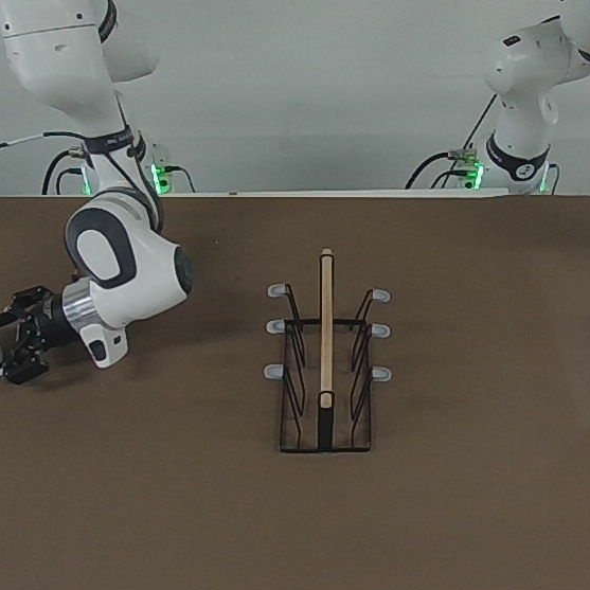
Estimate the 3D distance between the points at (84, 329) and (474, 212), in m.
0.731
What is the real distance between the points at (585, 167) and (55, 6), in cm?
173.3
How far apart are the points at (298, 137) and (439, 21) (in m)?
0.504
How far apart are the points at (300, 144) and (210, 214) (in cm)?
80.8
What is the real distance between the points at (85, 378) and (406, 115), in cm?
124.5
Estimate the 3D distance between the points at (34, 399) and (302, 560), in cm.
47.3
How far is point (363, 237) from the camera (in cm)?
118.8
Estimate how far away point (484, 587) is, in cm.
83.9
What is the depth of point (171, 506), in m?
0.891
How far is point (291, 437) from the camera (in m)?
0.949
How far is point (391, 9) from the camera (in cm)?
160.4
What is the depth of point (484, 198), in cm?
125.1
